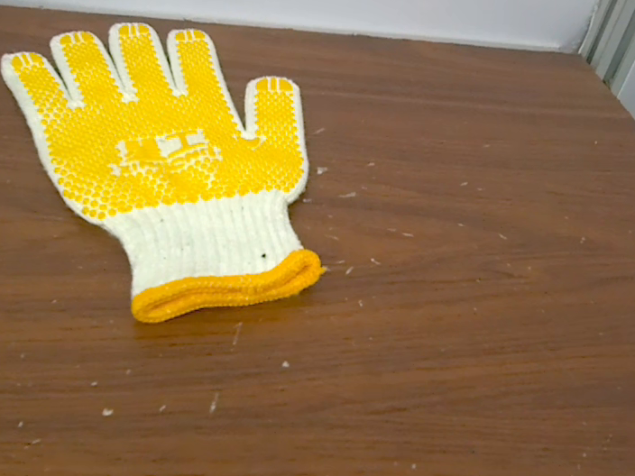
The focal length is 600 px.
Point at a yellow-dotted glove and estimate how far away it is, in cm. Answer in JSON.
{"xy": [187, 182], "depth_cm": 28.0}
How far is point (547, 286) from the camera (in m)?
0.277
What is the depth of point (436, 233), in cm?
29.2
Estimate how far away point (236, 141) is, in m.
0.310
